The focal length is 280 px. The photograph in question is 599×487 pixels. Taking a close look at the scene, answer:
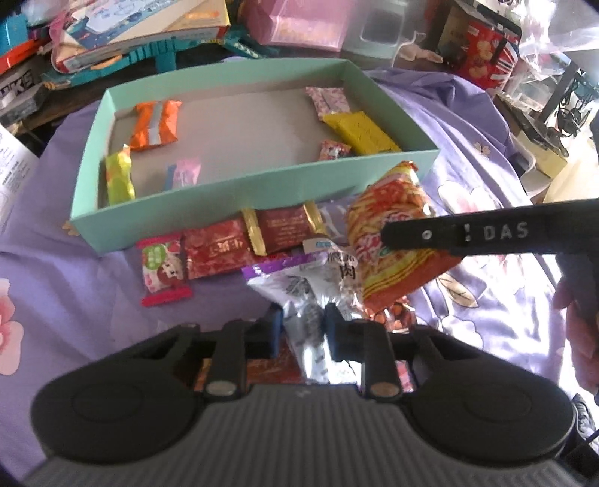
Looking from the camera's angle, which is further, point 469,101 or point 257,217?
point 469,101

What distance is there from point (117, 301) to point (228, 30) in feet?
1.751

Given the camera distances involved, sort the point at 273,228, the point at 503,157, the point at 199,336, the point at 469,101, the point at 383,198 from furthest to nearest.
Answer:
the point at 469,101
the point at 503,157
the point at 273,228
the point at 383,198
the point at 199,336

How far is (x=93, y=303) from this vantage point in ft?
0.623

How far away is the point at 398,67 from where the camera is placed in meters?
0.567

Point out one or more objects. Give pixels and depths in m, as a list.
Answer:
- orange snack bag (399, 272): 0.187 m
- silver packet (300, 296): 0.143 m

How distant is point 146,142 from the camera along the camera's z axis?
0.281m

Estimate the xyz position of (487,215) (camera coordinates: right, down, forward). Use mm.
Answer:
(82, -12, 103)

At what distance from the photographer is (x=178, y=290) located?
206 mm

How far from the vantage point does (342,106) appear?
0.381 meters

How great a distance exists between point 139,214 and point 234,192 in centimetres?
8.4

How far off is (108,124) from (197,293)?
27.7 centimetres

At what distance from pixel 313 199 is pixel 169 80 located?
0.278 meters

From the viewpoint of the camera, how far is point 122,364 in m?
0.060

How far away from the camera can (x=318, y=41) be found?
1.617 ft

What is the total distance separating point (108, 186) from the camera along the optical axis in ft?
0.778

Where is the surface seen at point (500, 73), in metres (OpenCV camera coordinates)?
(0.610, -0.520, 0.577)

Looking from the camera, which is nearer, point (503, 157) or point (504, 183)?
point (504, 183)
